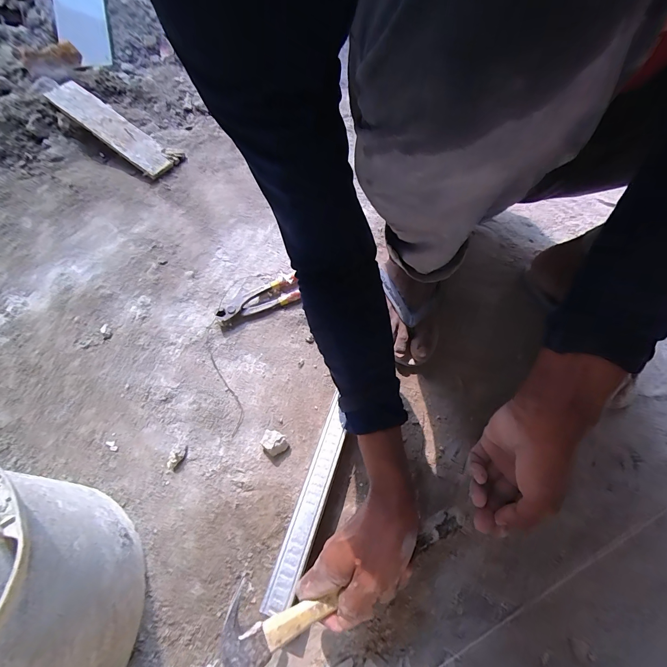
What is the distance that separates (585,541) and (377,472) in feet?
0.869

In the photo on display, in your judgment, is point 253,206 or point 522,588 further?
point 253,206

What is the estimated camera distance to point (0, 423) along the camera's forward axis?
447 millimetres

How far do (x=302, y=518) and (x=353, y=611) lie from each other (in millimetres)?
106

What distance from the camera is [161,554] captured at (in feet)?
1.240

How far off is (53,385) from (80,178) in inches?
16.89

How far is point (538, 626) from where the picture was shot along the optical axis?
331 mm

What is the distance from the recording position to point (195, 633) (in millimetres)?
344

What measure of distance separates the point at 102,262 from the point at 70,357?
179 millimetres

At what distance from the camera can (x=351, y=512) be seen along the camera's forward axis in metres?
0.400

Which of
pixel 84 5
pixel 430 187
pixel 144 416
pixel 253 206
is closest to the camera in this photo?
pixel 430 187

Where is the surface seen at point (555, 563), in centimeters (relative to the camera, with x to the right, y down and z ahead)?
(24.7, 25.6, 36.3)

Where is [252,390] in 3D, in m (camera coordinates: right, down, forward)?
(-0.118, 0.083, 0.470)

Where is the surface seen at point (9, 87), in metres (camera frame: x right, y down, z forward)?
(-0.680, -0.518, 0.685)

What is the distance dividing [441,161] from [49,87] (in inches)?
35.35

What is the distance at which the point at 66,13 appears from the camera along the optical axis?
2.343ft

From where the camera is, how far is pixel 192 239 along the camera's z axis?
1.962 ft

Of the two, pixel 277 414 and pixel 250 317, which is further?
pixel 250 317

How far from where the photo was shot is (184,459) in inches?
16.75

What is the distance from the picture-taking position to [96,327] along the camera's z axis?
1.698 feet

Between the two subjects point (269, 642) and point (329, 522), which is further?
point (329, 522)

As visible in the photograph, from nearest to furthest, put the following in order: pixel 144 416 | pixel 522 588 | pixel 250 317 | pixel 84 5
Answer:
pixel 522 588 → pixel 144 416 → pixel 250 317 → pixel 84 5

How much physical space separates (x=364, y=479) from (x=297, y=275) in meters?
0.270
